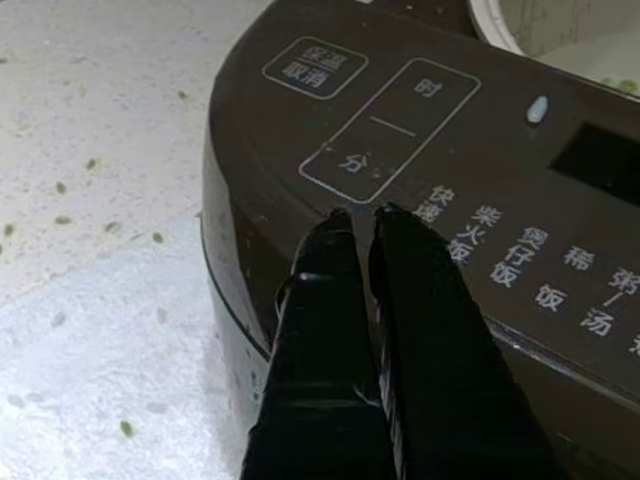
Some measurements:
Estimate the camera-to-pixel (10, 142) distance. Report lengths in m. 0.500 m
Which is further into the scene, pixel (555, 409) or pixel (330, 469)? pixel (555, 409)
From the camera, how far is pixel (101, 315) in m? 0.396 m
